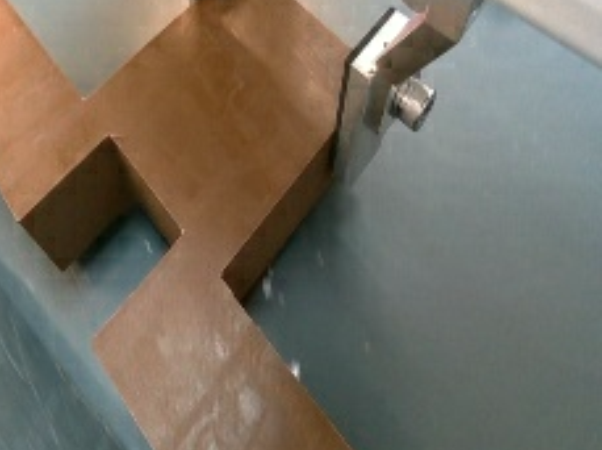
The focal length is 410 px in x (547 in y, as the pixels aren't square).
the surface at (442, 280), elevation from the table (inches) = 0
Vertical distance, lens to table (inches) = 5
